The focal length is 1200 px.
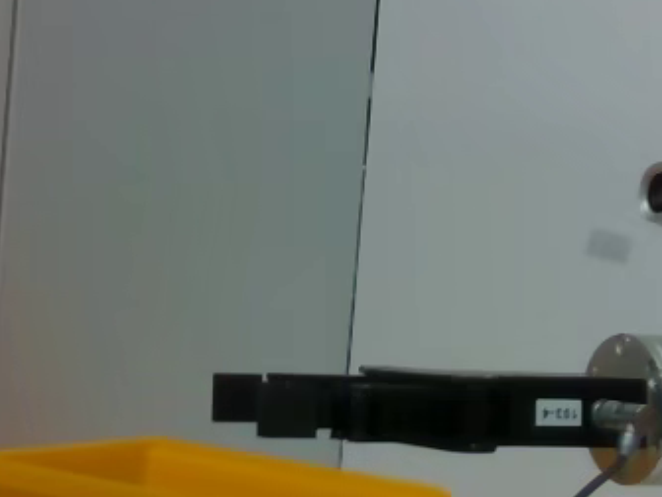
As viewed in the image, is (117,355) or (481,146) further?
(481,146)

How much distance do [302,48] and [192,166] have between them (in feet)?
0.54

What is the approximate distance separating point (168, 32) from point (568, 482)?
0.44 m

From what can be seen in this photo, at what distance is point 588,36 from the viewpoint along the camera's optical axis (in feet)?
3.01

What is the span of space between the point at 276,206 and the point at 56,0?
0.867ft

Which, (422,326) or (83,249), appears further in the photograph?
(422,326)

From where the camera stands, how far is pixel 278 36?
0.86 meters

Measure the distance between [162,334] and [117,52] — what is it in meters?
0.18

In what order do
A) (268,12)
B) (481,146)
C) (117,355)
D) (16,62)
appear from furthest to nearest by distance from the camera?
(481,146), (268,12), (117,355), (16,62)

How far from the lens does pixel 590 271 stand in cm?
90.5

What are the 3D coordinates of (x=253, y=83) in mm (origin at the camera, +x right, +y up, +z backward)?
(-54, 114, -834)

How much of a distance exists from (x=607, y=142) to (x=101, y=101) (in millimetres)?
399

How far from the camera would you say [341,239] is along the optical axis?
0.96 m

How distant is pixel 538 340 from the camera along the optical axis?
0.92m

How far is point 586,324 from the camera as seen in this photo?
0.90 m

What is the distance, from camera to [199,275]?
0.79m

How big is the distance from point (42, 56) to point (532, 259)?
16.95 inches

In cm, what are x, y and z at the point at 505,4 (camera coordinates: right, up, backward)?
(13.3, 18.8, -94.7)

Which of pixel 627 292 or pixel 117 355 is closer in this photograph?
pixel 117 355

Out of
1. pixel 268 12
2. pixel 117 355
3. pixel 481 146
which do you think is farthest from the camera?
pixel 481 146

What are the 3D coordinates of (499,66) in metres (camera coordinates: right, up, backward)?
(0.129, 0.141, -0.945)

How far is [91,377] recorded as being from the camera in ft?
2.29

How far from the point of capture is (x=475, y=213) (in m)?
0.94
